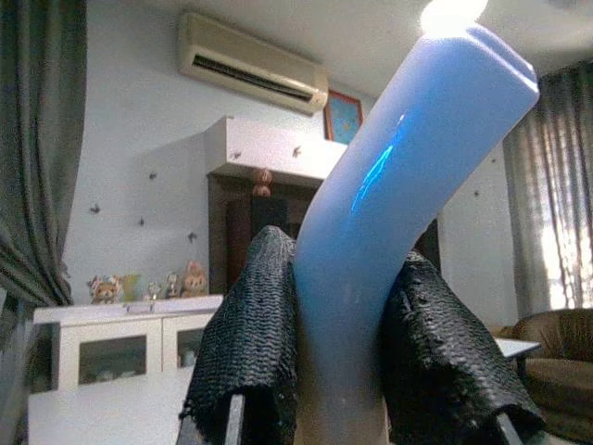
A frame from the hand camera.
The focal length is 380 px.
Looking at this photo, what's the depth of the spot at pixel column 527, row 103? ~7.1 centimeters
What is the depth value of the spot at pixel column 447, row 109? ~6.8 centimeters
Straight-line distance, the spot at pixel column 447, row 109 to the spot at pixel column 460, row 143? ~0.7 centimeters
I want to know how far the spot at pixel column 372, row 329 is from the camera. ~7.2 centimeters
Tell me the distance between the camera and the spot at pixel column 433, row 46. ~6.9 centimeters
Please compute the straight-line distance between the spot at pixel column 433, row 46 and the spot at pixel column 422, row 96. ~1.0 centimeters
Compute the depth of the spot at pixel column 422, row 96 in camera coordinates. ~6.8 centimeters
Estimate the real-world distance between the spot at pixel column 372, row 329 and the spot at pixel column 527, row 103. ~5.2 centimeters
